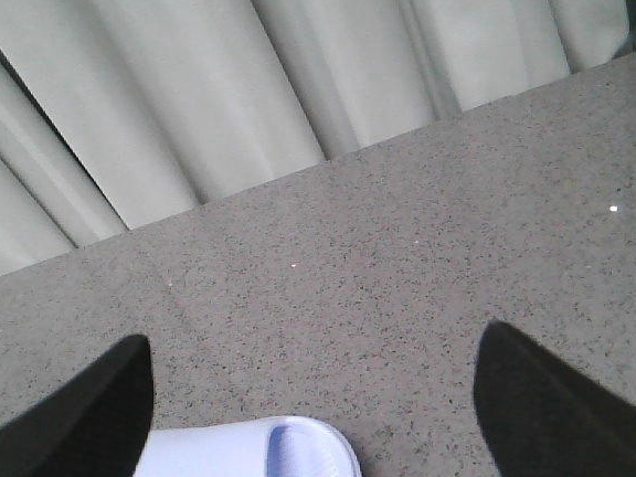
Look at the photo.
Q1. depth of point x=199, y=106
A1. 61.5 centimeters, roughly.

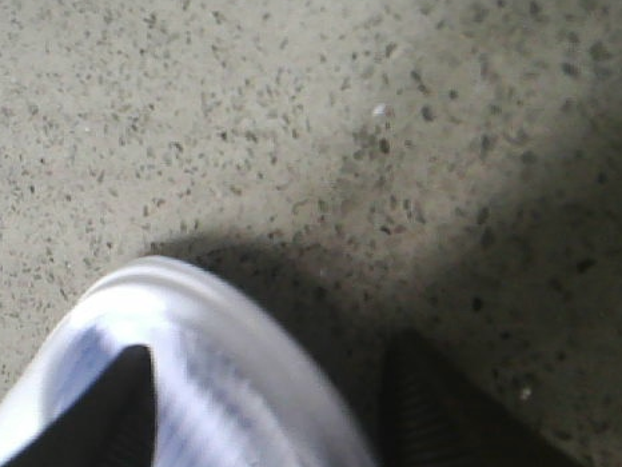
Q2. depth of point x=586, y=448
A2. 11.1 centimeters, roughly.

